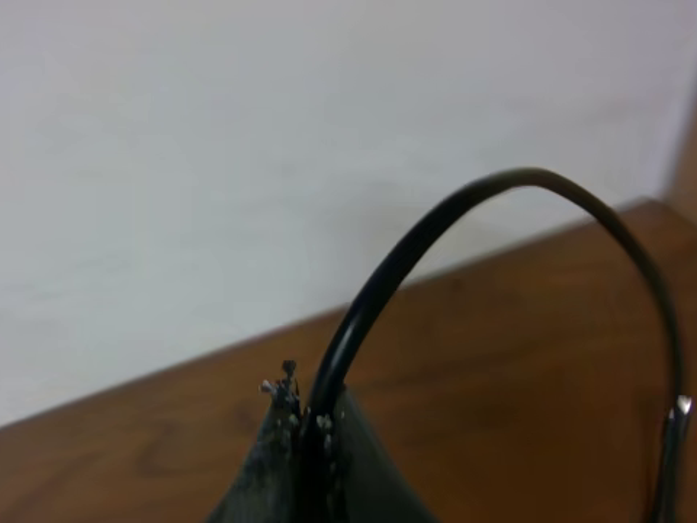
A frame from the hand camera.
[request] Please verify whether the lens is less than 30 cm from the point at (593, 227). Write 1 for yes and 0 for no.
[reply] 0
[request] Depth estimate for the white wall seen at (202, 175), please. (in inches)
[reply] Roughly 13.6 in.
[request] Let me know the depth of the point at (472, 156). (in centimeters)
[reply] Approximately 42.6 cm.
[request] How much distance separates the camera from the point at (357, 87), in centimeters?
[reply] The camera is 34.5 cm from the point at (357, 87).
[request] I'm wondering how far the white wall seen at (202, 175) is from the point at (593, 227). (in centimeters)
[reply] My estimate is 38.3 cm.
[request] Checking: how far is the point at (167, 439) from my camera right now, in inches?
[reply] It's 15.8 in away.
